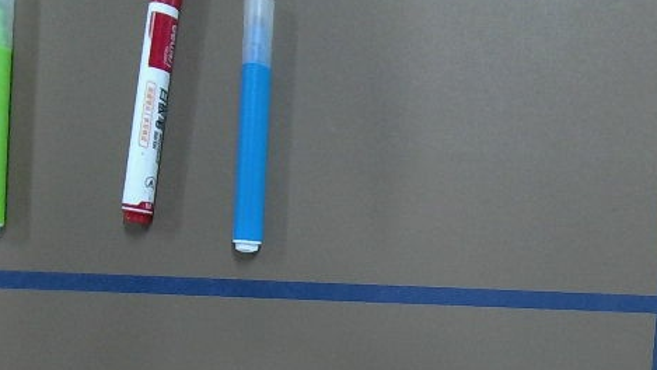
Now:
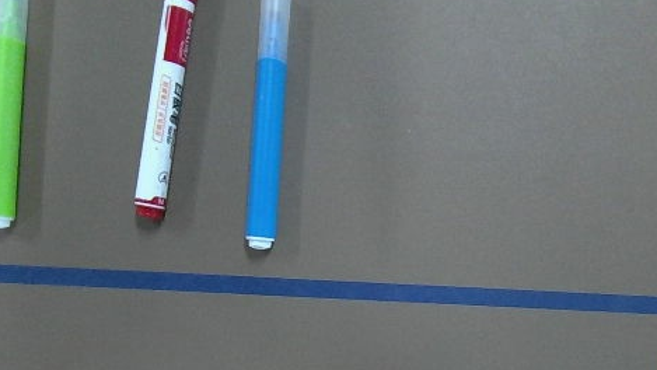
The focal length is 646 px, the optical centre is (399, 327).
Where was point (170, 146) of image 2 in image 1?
[156, 151]
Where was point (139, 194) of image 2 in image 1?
[126, 198]
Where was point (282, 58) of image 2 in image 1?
[266, 62]
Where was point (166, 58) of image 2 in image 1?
[150, 63]
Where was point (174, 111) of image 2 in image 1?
[159, 116]
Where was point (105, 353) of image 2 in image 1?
[95, 357]
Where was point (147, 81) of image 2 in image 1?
[133, 87]
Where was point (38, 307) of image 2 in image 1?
[28, 312]
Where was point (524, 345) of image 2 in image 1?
[511, 345]
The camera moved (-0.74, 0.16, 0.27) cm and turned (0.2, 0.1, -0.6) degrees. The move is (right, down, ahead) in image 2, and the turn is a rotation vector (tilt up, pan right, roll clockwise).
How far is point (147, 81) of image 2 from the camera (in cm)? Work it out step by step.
In image 1: (133, 87)
Lens distortion: small
Without the rotation = (133, 87) rotated by (-0.2, -0.1, 0.6) degrees = (135, 87)
Shift in x = 135 - 147 = -12 px
Pixels from centre = 135 - 399 = -264 px
Depth = (focal length × move right - pixels from centre × move ahead) / shift = (646 × (-0.74) - (-264) × 0.27) / (-12) = (-478.04 - (-71.28)) / (-12) = -406.76 / (-12) = 33.9 cm
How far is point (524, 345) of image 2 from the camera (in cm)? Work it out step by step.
In image 1: (511, 345)
Lens distortion: small
Without the rotation = (511, 345) rotated by (-0.2, -0.1, 0.6) degrees = (510, 348)
Shift in x = 510 - 524 = -14 px
Pixels from centre = 510 - 399 = 111 px
Depth = (focal length × move right - pixels from centre × move ahead) / shift = (646 × (-0.74) - 111 × 0.27) / (-14) = (-478.04 - 29.97) / (-14) = -508.01 / (-14) = 36.3 cm
